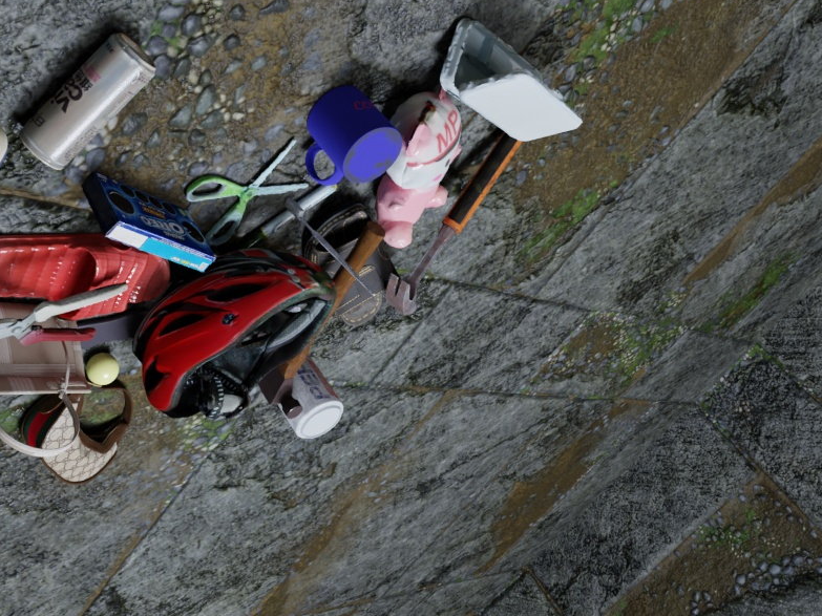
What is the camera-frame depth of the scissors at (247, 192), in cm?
115.0
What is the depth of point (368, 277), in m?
1.289
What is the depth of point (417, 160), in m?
1.168
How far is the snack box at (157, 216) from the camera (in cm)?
104.4
